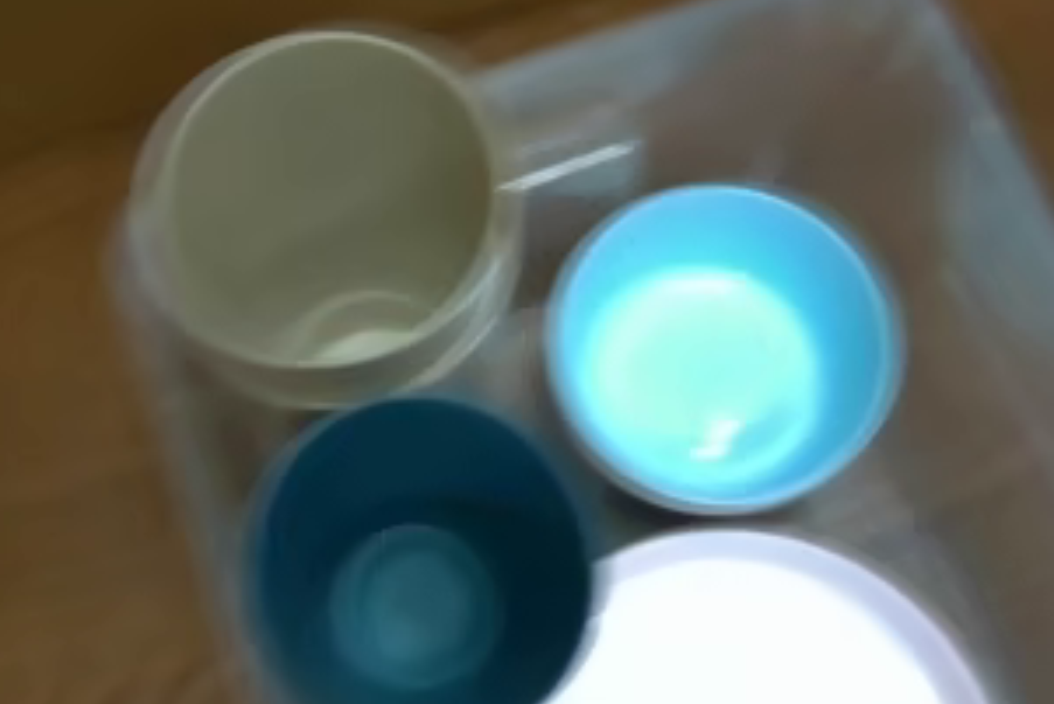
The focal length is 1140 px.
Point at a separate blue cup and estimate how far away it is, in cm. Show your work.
Location: (726, 320)
Edge pixels: (598, 227), (838, 467)
Size in pixels = √((838 − 598)² + (467 − 227)²) = 339 px
Actual size ≈ 12.2 cm
Depth = focal length × actual size / size in pixels = 1140 × 12.2 / 339 = 41.0 cm
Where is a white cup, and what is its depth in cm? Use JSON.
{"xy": [320, 197], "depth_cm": 35.1}
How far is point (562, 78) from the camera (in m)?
0.363
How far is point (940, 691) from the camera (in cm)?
40.6
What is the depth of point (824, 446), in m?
0.404
